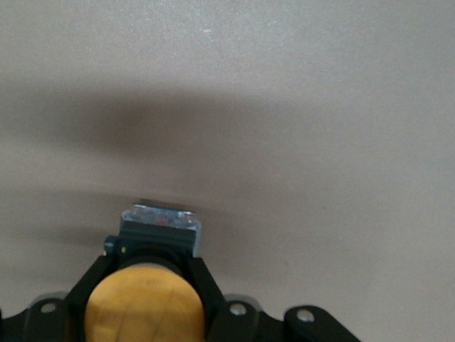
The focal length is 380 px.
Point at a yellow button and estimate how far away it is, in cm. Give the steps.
Location: (143, 323)
Edge pixels: (85, 320), (203, 320)
Span in the image = 203 - 85 = 118 px
Real span ≈ 3.7 cm
Depth = focal length × real span / span in the image = 380 × 3.7 / 118 = 11.9 cm
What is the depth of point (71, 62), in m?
0.192
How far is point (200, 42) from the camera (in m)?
0.190
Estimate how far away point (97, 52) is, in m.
0.191
